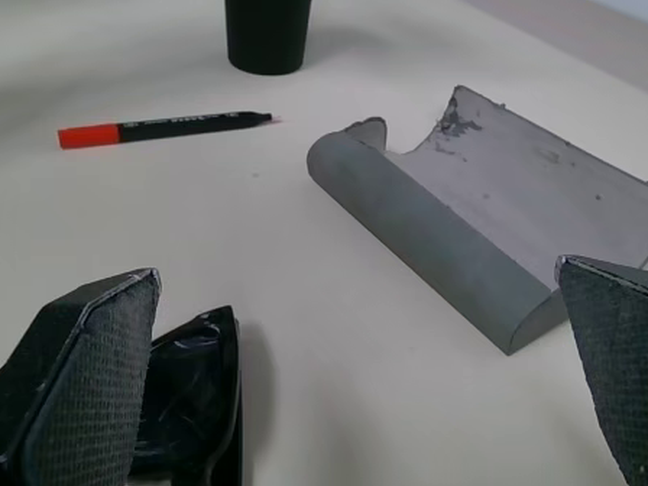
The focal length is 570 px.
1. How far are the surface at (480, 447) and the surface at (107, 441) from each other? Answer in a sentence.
The surface at (480, 447) and the surface at (107, 441) sit about 158 millimetres from each other.
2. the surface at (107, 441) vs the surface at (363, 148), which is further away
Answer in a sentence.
Out of the surface at (107, 441) and the surface at (363, 148), the one further from the camera is the surface at (363, 148).
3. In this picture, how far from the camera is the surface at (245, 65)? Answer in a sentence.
The surface at (245, 65) has a depth from the camera of 439 millimetres.
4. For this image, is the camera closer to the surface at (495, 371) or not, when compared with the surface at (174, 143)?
Yes.
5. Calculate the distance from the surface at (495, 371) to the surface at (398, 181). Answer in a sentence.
The surface at (495, 371) and the surface at (398, 181) sit about 99 millimetres from each other.
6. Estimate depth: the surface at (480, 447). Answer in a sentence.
The z-distance from the camera to the surface at (480, 447) is 199 millimetres.
